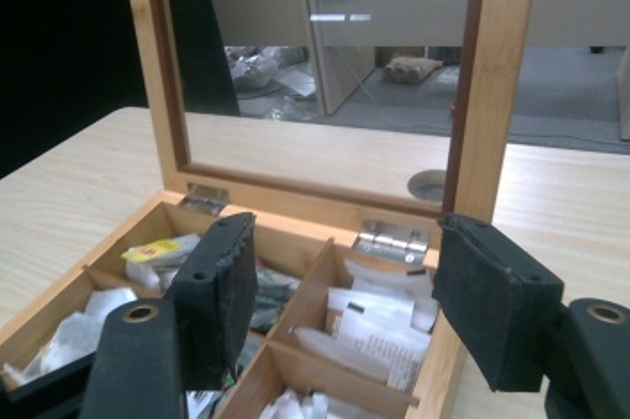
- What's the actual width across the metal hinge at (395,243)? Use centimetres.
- 1.9 cm
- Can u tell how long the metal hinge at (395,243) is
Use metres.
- 0.036 m
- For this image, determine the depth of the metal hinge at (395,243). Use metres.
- 0.211 m
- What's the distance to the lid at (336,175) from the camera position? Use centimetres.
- 23.0 cm
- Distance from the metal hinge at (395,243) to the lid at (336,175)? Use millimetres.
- 53 mm
